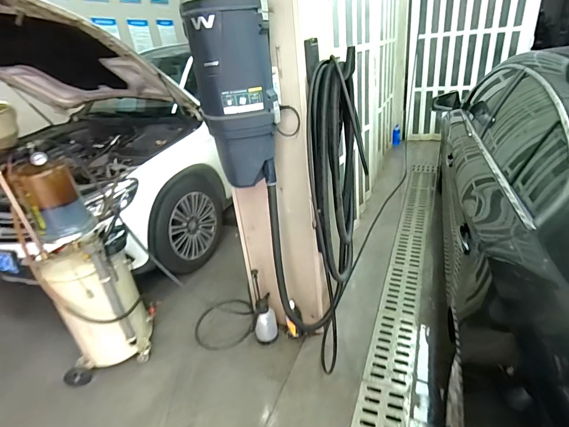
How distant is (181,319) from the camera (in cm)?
218.6

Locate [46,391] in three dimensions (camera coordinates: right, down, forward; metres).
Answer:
(-1.288, 0.968, 1.899)

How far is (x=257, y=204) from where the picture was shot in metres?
1.701

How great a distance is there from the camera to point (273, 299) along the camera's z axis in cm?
197.9

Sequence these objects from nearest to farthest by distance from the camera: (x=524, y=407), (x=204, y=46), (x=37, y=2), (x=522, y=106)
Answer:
(x=524, y=407) → (x=204, y=46) → (x=37, y=2) → (x=522, y=106)

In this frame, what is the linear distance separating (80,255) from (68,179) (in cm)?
36.7

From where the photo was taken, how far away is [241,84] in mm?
1151

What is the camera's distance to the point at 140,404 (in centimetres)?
176.4

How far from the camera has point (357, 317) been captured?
2445 mm

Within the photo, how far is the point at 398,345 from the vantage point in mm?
1854

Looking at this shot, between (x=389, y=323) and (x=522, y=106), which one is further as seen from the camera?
(x=522, y=106)

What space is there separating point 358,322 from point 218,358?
1.060 meters

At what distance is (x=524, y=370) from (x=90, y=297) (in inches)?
71.19

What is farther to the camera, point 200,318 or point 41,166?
point 200,318

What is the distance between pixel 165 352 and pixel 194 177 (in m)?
1.230

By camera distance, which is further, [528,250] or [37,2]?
[37,2]

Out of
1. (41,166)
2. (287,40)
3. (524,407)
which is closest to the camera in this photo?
(524,407)

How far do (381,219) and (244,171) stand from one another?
73.69 inches

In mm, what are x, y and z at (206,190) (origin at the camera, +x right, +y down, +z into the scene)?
(-620, -190, 2702)

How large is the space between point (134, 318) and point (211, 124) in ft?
4.066

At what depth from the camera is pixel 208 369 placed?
6.161 feet

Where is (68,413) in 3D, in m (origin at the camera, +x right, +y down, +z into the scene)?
(-1.099, 1.023, 1.774)

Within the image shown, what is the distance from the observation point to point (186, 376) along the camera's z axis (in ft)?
6.087
